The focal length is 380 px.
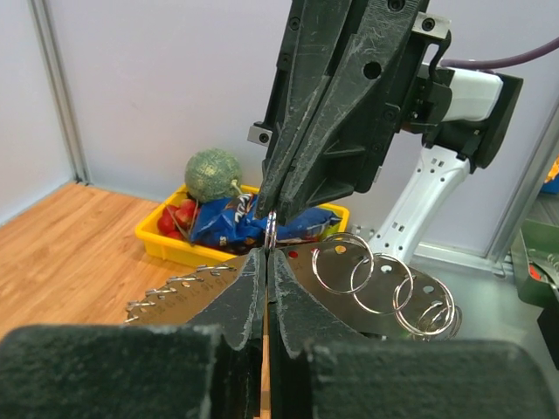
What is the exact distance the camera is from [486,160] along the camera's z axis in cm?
50.7

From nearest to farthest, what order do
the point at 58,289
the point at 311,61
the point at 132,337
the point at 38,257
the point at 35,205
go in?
the point at 132,337 → the point at 311,61 → the point at 58,289 → the point at 38,257 → the point at 35,205

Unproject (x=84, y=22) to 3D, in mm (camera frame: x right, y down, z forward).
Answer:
(-412, -396, 782)

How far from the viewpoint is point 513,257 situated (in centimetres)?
78.1

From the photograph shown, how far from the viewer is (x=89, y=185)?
995 mm

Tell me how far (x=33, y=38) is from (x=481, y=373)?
1.00 metres

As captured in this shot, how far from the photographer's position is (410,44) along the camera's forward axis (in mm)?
190

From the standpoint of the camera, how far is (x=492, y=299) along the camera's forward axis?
2.283 ft

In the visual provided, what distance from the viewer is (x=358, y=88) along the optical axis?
0.540 ft

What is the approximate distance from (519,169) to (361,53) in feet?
2.19

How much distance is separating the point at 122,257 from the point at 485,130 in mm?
643

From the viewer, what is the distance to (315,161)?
156 millimetres

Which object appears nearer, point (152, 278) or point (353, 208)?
point (152, 278)

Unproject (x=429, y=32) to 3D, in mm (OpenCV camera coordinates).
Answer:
(72, -85, 183)

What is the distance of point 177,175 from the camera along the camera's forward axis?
3.017 ft

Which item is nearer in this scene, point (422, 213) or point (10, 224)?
point (422, 213)

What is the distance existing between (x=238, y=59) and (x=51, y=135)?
50.1 centimetres
